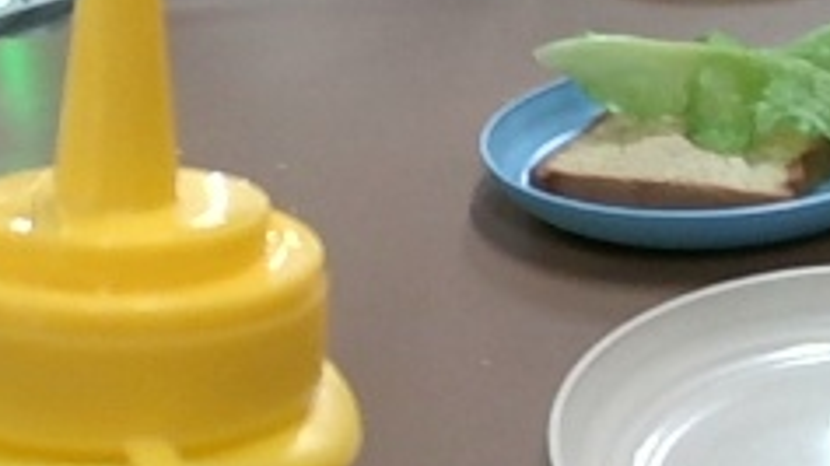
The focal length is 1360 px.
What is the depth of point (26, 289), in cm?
11.2
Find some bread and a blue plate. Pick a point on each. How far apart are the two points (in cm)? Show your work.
Bread: pixel (621, 162), depth ≈ 59.6 cm
Blue plate: pixel (537, 120), depth ≈ 65.8 cm
Gap in the image plane ≈ 3.3 cm
Depth gap = 65.8 − 59.6 = 6.2 cm
Distance = √(gap in the image plane² + depth gap²) = √(3.3² + 6.2²) = 7.0 cm
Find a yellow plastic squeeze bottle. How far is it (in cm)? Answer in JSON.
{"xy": [117, 296], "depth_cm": 11.2}
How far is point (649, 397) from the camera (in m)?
0.44
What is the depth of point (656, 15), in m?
0.85
